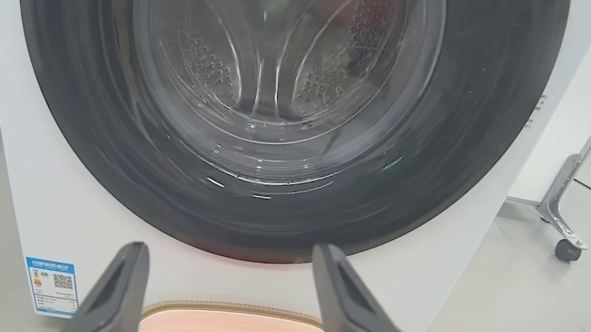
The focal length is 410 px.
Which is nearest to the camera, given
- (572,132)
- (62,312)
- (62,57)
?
(62,57)

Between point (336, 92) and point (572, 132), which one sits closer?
point (336, 92)

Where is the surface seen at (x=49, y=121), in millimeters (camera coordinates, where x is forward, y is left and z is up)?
(404, 252, 48)

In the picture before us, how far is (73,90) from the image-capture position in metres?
0.378

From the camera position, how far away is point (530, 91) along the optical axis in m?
0.404

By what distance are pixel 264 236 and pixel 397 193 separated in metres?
0.147

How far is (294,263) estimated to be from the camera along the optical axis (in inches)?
19.48

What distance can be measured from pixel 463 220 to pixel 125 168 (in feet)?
1.290

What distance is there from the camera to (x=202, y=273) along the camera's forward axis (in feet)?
1.699

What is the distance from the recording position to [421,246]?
0.529 meters

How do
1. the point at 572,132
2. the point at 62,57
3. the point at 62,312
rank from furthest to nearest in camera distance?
the point at 572,132, the point at 62,312, the point at 62,57

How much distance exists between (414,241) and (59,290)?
1.526ft

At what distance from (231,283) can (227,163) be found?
0.572 feet

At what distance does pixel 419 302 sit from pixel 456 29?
0.349 meters

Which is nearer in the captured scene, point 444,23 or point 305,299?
point 444,23

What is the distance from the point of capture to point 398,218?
451 millimetres

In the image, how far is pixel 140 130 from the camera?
0.416 m

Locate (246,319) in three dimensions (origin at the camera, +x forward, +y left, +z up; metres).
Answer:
(0.495, 0.060, -0.191)

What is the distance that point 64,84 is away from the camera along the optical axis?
14.69 inches

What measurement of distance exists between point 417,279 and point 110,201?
1.310ft

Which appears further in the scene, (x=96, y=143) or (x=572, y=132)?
(x=572, y=132)

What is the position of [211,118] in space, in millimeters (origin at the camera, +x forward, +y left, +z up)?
(453, 91, 51)

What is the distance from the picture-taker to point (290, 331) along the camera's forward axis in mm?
502
